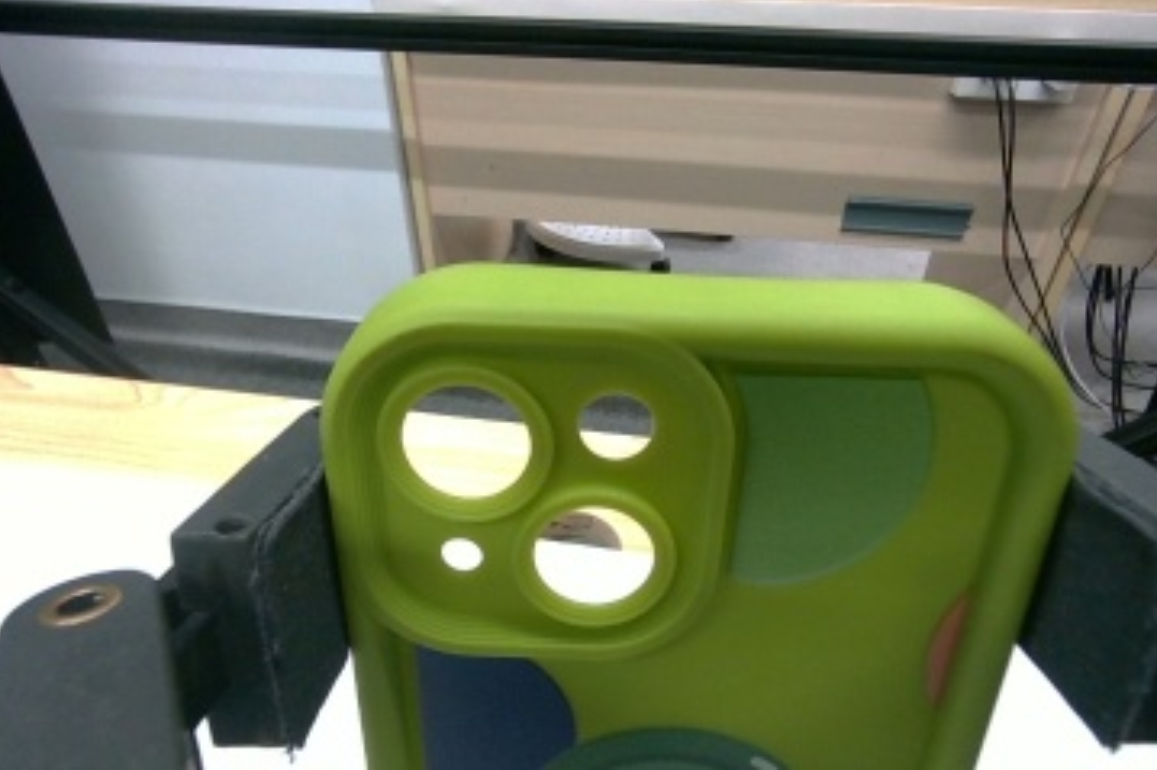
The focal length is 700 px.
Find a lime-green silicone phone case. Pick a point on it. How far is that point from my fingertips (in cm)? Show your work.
Where the fingertips would meet: at (662, 436), depth: about 11.2 cm
Lime-green silicone phone case: at (839, 488), depth: about 7.7 cm
Ahead = object depth - fingertip depth = 7.7 - 11.2 = -3.5 cm
Right of the fingertips: about 1.7 cm
Down from the fingertips: about 0.3 cm
Straight-line distance = sqrt(ahead^2 + right^2 + down^2) = sqrt((-3.5)^2 + 1.7^2 + 0.3^2) = 3.9 cm
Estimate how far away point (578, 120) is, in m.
1.227
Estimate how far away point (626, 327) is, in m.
0.068
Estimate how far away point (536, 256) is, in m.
1.935
